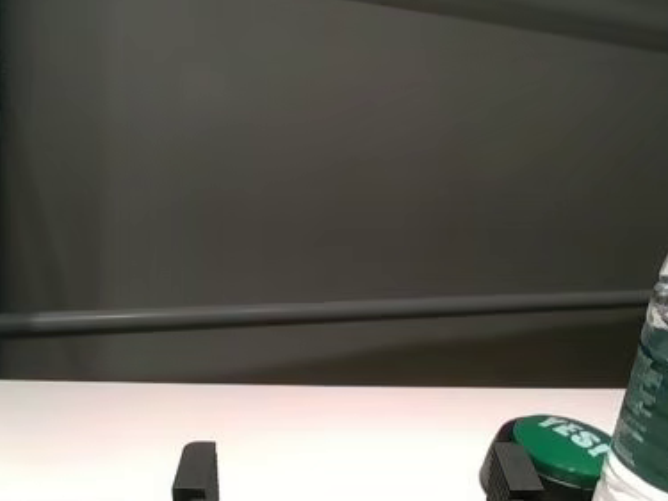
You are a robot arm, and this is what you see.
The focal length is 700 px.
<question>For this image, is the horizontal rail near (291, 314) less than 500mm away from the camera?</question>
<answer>No</answer>
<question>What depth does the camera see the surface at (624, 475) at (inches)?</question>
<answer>About 11.4in</answer>
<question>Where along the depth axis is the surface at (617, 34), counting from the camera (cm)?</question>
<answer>About 75.1cm</answer>
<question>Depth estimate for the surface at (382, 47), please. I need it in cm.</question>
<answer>About 85.1cm</answer>
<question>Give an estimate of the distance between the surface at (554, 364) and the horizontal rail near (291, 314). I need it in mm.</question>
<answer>About 586mm</answer>
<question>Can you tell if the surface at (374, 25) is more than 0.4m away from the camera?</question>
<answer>Yes</answer>
